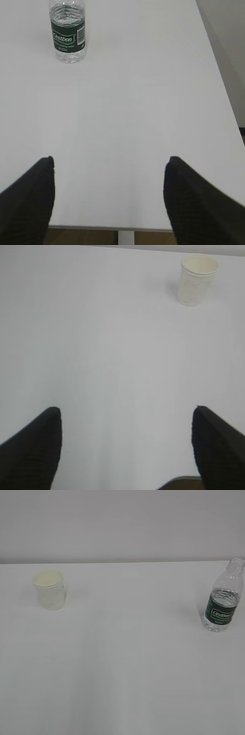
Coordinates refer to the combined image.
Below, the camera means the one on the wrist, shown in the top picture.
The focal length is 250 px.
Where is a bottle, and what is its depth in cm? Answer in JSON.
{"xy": [67, 31], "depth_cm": 40.1}
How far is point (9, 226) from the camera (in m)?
0.07
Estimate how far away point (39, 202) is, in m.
0.10
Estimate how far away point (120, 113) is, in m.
0.40
